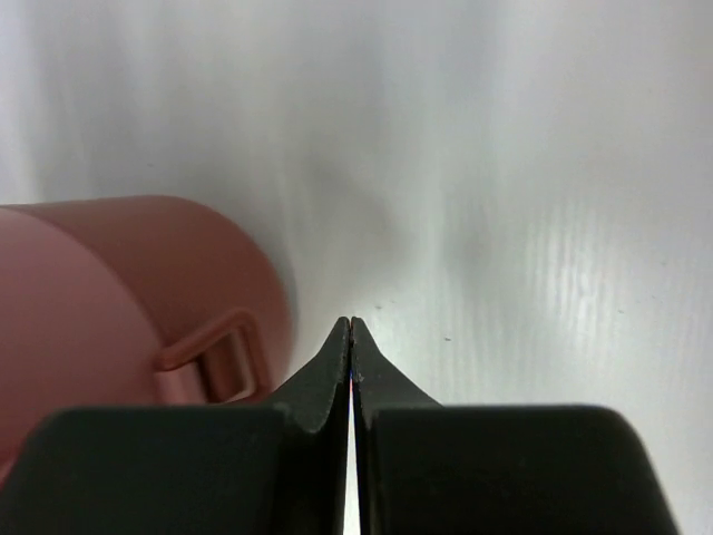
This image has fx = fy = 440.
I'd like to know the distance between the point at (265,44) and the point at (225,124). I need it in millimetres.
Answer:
roughly 44 mm
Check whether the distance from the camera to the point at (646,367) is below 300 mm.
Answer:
yes
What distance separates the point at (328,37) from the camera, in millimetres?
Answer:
roughly 198 mm
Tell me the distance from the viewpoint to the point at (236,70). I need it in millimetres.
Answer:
roughly 214 mm
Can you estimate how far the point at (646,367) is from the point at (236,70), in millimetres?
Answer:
roughly 236 mm
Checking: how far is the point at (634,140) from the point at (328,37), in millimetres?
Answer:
roughly 138 mm
